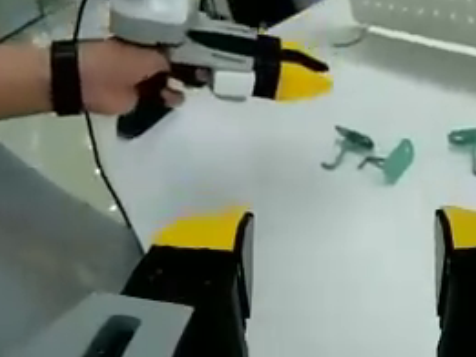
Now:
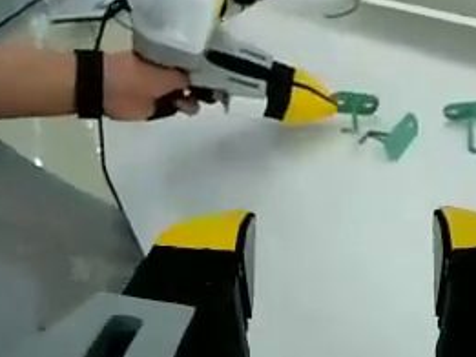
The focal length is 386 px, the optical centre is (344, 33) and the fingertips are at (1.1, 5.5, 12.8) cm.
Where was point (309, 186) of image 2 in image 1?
[310, 206]
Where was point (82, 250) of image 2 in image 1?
[88, 261]
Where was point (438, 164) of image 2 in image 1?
[440, 187]
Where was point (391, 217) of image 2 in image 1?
[391, 238]
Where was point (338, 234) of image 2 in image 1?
[338, 252]
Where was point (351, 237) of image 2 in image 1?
[351, 256]
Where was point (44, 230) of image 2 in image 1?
[49, 240]
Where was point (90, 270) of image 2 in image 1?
[94, 278]
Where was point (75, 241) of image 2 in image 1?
[81, 252]
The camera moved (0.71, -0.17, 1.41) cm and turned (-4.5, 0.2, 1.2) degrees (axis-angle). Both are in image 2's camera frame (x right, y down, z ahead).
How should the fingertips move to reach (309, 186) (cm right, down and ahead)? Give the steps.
In image 1: (310, 206)
Lens distortion: too large to triangulate
Depth ≈ 29.8 cm
Right of the camera ≈ -2.9 cm
Down from the camera ≈ 12.6 cm
From the fingertips = (right, down, depth) - fingertips = (-2.9, 12.6, 29.8) - (1.1, 5.5, 12.8) = (-4.0, 7.1, 17.0) cm
Between the fingers? no
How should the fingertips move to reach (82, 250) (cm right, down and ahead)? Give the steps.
In image 1: (88, 261)
Lens distortion: too large to triangulate
Depth ≈ 21.5 cm
Right of the camera ≈ -20.5 cm
Down from the camera ≈ 17.1 cm
From the fingertips = (right, down, depth) - fingertips = (-20.5, 17.1, 21.5) - (1.1, 5.5, 12.8) = (-21.6, 11.6, 8.7) cm
Between the fingers? no
